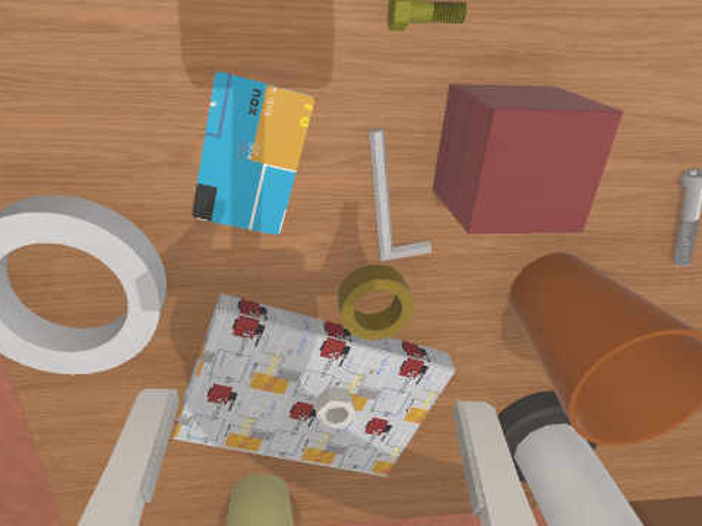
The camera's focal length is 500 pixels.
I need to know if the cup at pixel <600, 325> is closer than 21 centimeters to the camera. no
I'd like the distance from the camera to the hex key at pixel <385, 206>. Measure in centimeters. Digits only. 30
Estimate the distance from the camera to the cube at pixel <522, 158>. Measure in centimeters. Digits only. 24
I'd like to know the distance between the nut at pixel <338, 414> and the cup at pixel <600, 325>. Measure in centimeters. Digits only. 18
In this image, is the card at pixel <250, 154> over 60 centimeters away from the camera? no
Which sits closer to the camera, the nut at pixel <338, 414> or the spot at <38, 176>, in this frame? spot at <38, 176>
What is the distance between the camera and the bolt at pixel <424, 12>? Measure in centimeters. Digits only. 25
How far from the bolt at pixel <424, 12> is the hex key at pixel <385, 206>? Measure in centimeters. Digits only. 11
